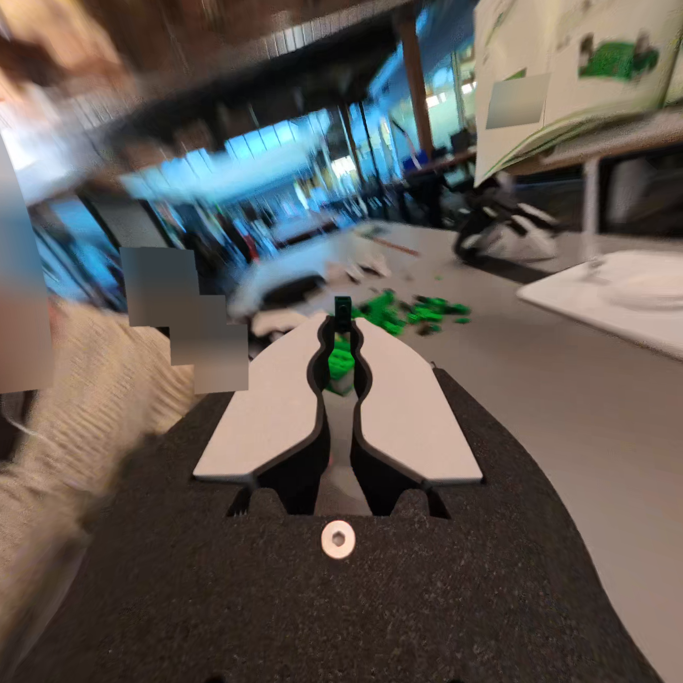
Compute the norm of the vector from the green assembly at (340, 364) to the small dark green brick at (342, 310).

around 2.2 inches

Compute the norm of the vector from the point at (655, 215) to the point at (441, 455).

around 126.0 inches

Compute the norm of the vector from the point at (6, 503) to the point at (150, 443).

around 6.0 inches

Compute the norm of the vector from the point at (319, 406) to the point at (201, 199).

around 222.2 inches

